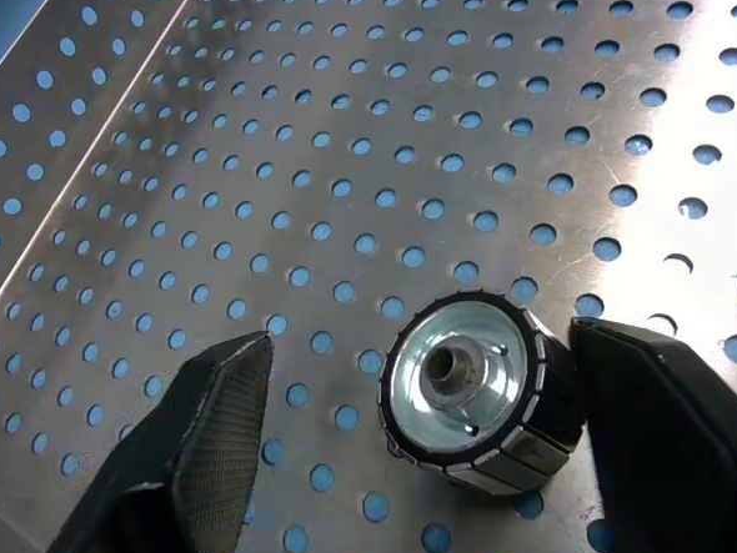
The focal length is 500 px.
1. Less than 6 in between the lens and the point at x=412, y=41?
no
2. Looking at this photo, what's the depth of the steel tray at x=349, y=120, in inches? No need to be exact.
roughly 8 in
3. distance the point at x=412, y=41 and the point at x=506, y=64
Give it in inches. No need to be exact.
roughly 2 in
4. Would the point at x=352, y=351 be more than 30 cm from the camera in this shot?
no
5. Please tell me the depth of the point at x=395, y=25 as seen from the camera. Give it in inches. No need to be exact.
roughly 8 in
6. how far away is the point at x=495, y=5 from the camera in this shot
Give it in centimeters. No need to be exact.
roughly 20 cm
